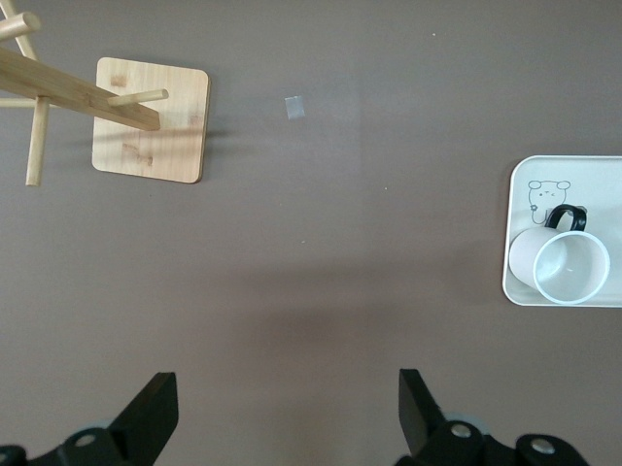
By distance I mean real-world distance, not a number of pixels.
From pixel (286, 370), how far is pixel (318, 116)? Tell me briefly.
Estimated: 15.4 inches.
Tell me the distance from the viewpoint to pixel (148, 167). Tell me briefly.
I'd estimate 21.7 inches.
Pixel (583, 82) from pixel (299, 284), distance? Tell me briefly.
Estimated: 19.4 inches.
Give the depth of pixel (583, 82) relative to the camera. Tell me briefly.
Estimated at 20.4 inches.
